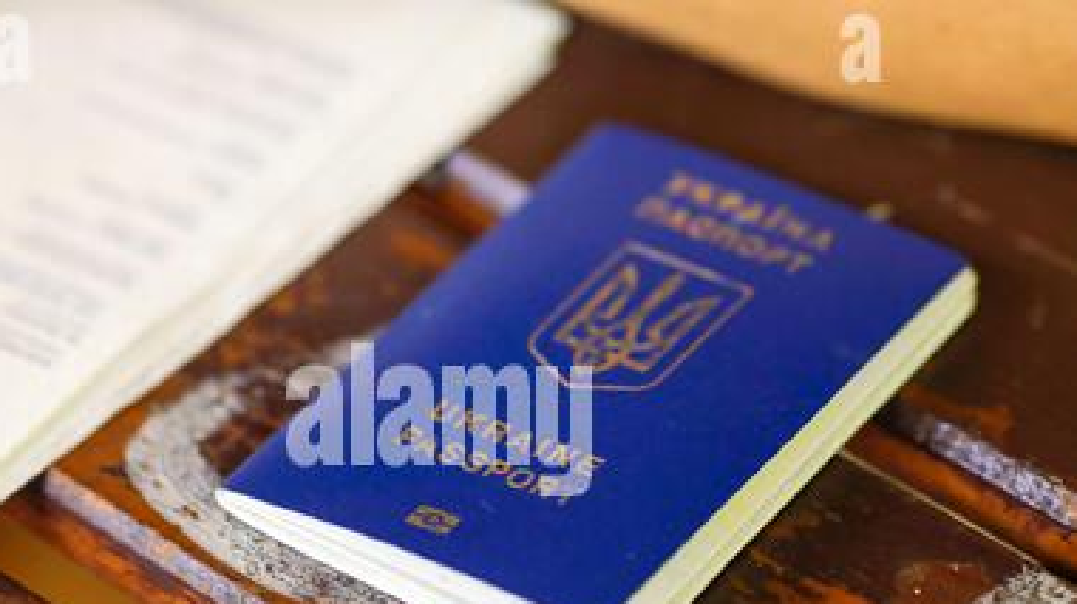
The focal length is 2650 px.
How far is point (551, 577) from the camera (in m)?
0.446
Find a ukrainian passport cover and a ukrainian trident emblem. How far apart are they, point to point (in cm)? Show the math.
Ukrainian passport cover: at (605, 398), depth ≈ 47.8 cm
Ukrainian trident emblem: at (636, 319), depth ≈ 49.1 cm
Offset in the image plane ≈ 1.6 cm
Depth offset = 49.1 - 47.8 = 1.3 cm
Total distance = sqrt(offset in the image plane^2 + depth offset^2) = sqrt(1.6^2 + 1.3^2) = 2.1 cm
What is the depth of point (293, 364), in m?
0.507
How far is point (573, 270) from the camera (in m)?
0.504
